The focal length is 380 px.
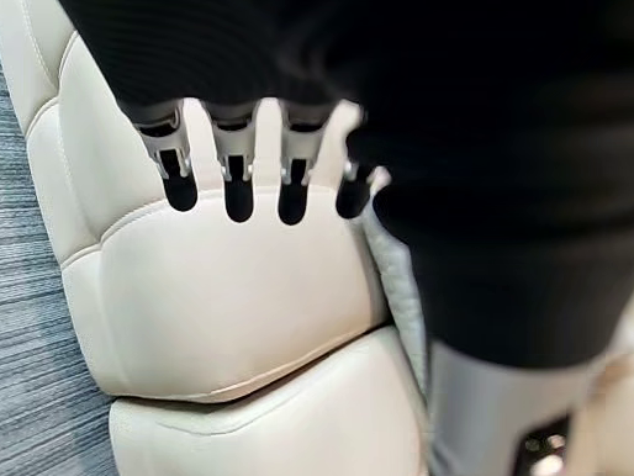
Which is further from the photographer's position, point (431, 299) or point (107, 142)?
point (107, 142)

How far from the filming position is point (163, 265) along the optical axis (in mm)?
354

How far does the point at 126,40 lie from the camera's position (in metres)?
0.076

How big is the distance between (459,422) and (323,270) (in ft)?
1.059

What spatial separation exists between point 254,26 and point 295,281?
318 millimetres

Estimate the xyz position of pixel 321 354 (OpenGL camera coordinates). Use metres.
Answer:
(0.004, -0.121, -0.390)

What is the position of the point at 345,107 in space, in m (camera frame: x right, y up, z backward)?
(0.032, 0.149, -0.468)

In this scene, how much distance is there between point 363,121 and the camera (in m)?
0.064

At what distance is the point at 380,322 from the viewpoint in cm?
46.1

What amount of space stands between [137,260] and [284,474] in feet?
0.820

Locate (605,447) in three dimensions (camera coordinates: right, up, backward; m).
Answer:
(0.518, -0.378, -0.687)

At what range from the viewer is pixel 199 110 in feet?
1.177

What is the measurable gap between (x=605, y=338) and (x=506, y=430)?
25mm

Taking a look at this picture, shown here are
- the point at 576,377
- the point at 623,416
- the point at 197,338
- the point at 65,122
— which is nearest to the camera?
the point at 576,377

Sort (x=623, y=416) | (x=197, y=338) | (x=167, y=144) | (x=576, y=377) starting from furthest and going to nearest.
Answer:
(x=623, y=416) > (x=197, y=338) > (x=167, y=144) > (x=576, y=377)

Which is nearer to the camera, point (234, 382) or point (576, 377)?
point (576, 377)

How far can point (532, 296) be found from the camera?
0.195 ft

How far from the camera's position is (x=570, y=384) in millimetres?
66

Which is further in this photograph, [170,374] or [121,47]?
[170,374]

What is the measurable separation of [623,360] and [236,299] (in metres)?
0.707

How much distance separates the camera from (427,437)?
45.7 cm

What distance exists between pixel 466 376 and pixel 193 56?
0.264 ft

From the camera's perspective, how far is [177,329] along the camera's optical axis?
0.347 metres
